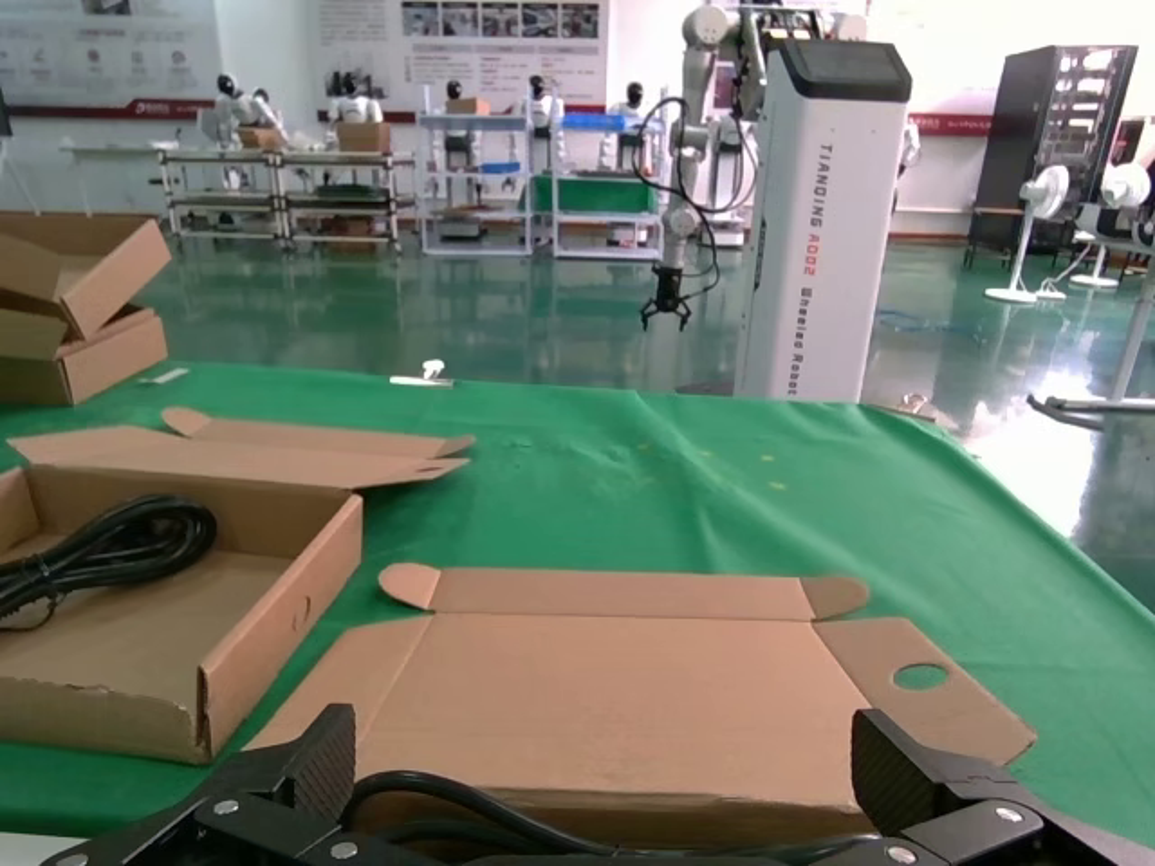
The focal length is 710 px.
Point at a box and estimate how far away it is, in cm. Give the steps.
Location: (646, 711)
Edge pixels: (289, 699), (1019, 720)
Size in pixels = √((1019 − 289)² + (720 − 699)²) = 730 px
Actual size ≈ 34.6 cm
Depth = focal length × actual size ÷ size in pixels = 710 × 34.6 ÷ 730 = 33.7 cm
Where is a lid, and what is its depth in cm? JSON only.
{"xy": [114, 251], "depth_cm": 74.4}
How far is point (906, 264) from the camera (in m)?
5.28
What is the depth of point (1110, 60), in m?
4.17
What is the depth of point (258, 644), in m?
0.34
